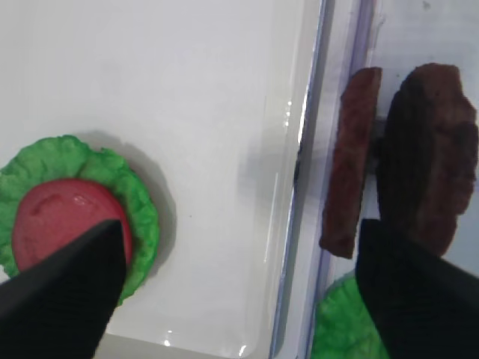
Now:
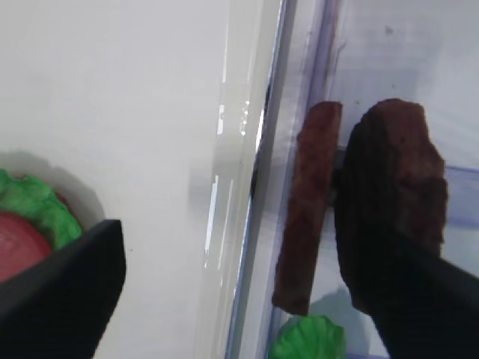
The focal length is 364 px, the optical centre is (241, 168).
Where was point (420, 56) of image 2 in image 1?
[457, 28]
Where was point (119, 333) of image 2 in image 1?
[180, 292]
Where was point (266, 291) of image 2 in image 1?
[312, 255]
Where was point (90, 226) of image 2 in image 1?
[156, 193]
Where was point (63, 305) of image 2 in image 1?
on the gripper
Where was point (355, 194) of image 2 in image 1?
[395, 154]
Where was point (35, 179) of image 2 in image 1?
[111, 152]
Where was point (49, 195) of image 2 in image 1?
[122, 165]
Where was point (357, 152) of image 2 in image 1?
[397, 117]
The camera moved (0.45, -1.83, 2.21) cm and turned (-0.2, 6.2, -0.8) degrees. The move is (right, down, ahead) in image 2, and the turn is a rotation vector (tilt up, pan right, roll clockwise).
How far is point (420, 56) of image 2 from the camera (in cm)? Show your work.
In image 1: (457, 28)
Lens distortion: small
With the camera's turn undone = (457, 28) rotated by (0.2, -6.2, 0.8) degrees = (409, 37)
Shift in y = 37 - 56 = -19 px
Pixels from centre = 37 - 168 = -131 px
Depth = (focal length · move down - pixels from centre · move ahead) / shift = (364 · (-1.83) - (-131) · 2.21) / (-19) = (-666.12 - (-289.51)) / (-19) = -376.61 / (-19) = 19.8 cm
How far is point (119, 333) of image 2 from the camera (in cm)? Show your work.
In image 1: (180, 292)
Lens distortion: small
With the camera's turn undone = (180, 292) rotated by (0.2, -6.2, 0.8) degrees = (137, 292)
Shift in y = 292 - 333 = -41 px
Pixels from centre = 292 - 168 = 124 px
Depth = (focal length · move down - pixels from centre · move ahead) / shift = (364 · (-1.83) - 124 · 2.21) / (-41) = (-666.12 - 274.04) / (-41) = -940.16 / (-41) = 22.9 cm
